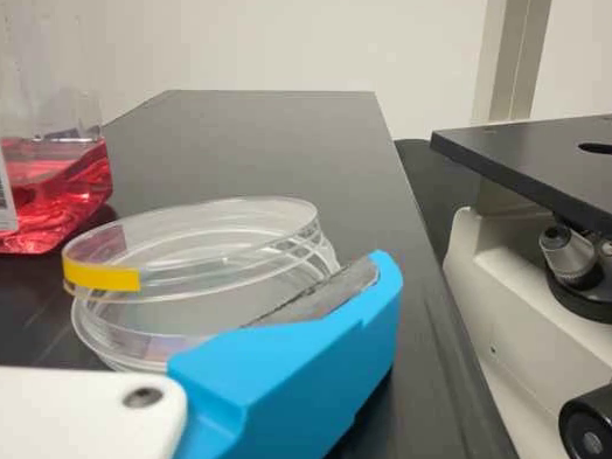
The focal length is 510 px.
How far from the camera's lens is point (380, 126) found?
46.3 centimetres

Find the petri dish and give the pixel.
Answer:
[190,311]

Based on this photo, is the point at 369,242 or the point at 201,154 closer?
the point at 369,242

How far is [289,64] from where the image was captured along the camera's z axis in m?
0.984

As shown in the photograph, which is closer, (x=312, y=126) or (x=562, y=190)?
(x=562, y=190)

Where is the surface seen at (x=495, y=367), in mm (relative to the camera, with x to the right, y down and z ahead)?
(134, 97, 359)

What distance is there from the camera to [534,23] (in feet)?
1.201

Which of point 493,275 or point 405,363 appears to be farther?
point 493,275

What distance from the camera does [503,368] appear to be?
1.151ft

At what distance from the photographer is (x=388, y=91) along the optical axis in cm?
101.2

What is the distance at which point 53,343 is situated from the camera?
181 millimetres

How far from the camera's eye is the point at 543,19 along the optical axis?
1.196ft

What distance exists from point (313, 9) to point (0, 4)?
81.9 cm

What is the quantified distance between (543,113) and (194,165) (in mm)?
836

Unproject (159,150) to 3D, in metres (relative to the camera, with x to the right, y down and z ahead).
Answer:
(-0.112, -0.061, 0.394)

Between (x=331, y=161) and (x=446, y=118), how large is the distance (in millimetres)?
754

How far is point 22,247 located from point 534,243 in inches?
12.55

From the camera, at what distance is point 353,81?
100.1 cm
